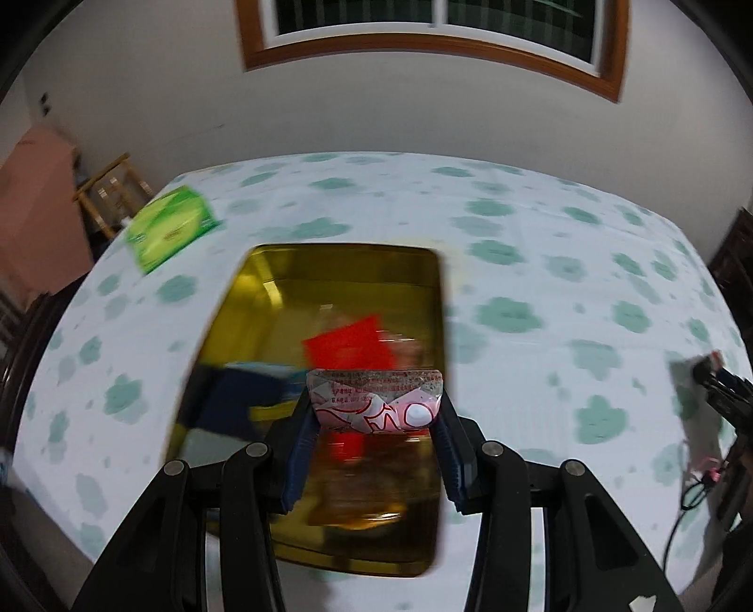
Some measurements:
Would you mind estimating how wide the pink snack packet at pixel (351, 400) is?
The width of the pink snack packet at pixel (351, 400) is 24 mm.
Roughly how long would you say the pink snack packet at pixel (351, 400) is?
The object referred to as the pink snack packet at pixel (351, 400) is roughly 47 mm long.
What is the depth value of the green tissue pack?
The green tissue pack appears at a camera distance of 311 mm.
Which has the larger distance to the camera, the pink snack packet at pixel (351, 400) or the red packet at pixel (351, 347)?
As for the pink snack packet at pixel (351, 400) and the red packet at pixel (351, 347), the farther away is the red packet.
